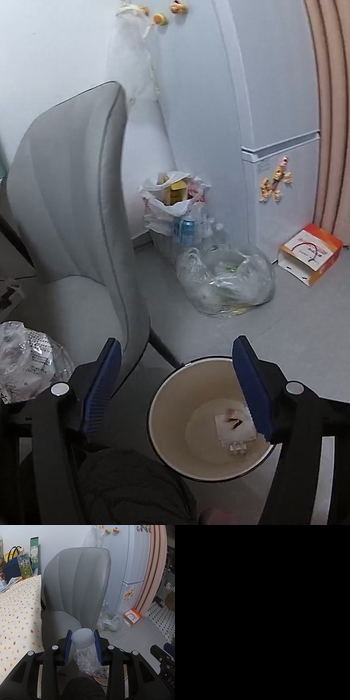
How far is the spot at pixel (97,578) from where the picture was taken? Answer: 30.5 cm.
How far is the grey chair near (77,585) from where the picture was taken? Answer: 45.9 cm.
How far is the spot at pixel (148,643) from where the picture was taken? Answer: 84.8 cm.
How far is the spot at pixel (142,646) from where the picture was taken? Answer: 82.9 cm.
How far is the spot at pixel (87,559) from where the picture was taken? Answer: 36.3 cm.
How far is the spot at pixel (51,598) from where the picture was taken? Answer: 56.6 cm.
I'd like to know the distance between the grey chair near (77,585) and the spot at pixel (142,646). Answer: 105.4 cm.
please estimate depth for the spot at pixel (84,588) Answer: 42.1 cm.
